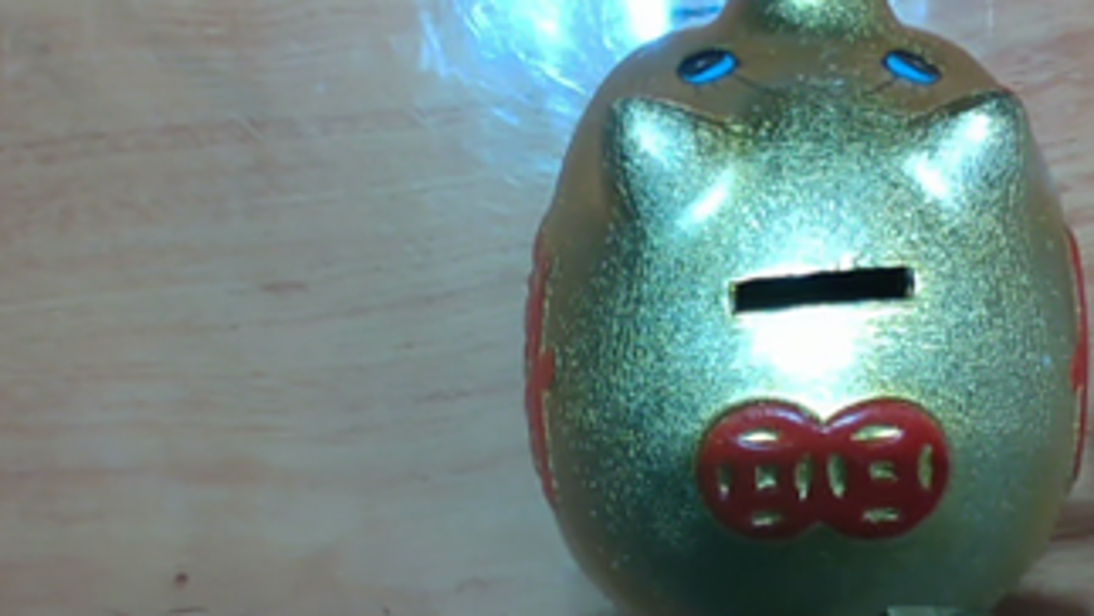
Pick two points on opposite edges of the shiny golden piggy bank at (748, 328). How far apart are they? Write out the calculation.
Physical span ~ 12.1 cm
Edges: (530, 328), (1085, 328)
Span in the image = 1085 - 530 = 555 px
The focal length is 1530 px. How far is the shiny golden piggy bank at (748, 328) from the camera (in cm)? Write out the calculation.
Depth = focal length * physical span / span in the image = 1530 * 12.1 / 555 = 33.4 cm
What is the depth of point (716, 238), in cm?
30.8
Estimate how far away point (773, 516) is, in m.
0.306
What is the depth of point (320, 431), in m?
0.425
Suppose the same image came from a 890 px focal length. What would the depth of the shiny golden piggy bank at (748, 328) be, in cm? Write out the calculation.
Depth = focal length * physical span / span in the image = 890 * 12.1 / 555 = 19.4 cm
